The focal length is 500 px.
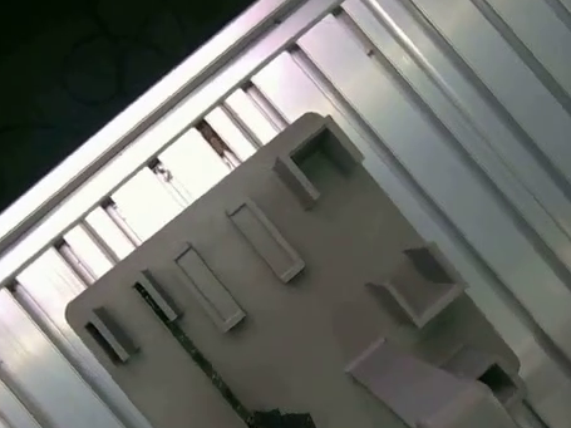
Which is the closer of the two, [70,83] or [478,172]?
[478,172]

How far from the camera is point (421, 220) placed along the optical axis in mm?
333

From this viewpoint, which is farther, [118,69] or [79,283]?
[118,69]

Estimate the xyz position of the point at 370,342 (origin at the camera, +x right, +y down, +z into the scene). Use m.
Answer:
(0.054, 0.081, 0.315)

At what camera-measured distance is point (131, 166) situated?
318 mm

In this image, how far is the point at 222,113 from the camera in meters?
0.328

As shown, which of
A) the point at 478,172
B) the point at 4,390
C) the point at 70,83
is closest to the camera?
the point at 4,390

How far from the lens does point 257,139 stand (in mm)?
328

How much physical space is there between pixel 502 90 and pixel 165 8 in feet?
3.319

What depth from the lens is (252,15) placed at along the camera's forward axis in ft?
1.094

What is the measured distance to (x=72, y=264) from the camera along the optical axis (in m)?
0.311

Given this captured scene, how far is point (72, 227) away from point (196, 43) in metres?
0.958

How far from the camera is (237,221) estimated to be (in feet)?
1.002

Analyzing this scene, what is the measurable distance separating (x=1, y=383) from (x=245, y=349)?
15.7 cm

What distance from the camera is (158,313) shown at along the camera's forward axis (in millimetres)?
287

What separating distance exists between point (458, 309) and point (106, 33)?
109.5 centimetres

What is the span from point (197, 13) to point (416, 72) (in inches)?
37.96

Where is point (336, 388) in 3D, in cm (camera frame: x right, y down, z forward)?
(3.2, 11.0, 31.1)

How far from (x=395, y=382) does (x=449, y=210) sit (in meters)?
0.140

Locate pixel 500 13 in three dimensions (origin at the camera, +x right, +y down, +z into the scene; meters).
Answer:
(0.145, -0.136, 0.354)

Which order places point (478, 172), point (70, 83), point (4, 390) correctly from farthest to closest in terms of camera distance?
point (70, 83) > point (478, 172) > point (4, 390)

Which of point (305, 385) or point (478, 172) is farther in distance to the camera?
point (478, 172)

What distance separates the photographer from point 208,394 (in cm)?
30.1
